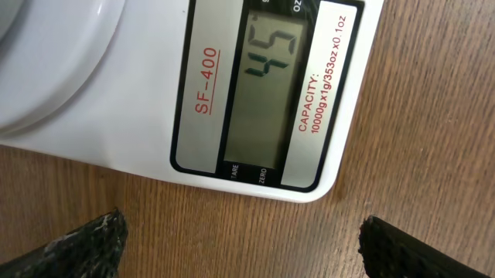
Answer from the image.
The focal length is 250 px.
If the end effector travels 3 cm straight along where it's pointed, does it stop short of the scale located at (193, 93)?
no
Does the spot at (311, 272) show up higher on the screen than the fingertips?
no
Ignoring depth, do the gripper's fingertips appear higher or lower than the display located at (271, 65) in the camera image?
lower
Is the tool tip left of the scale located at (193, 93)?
no
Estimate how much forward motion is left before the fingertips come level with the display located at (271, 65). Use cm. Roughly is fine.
2 cm
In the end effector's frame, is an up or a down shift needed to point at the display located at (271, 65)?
up
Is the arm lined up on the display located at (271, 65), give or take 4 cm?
no
